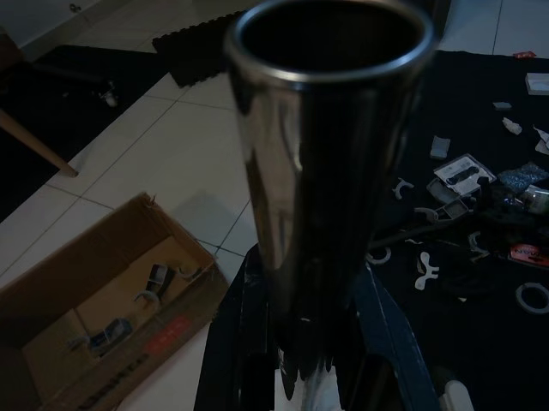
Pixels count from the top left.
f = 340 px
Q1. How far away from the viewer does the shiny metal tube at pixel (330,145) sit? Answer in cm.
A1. 5.3

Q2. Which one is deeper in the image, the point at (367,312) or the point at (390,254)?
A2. point at (390,254)

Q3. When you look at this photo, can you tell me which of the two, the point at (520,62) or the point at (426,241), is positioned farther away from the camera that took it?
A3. point at (520,62)

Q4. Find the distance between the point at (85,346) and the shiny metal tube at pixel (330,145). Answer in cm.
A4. 80.9

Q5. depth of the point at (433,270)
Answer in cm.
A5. 67.7

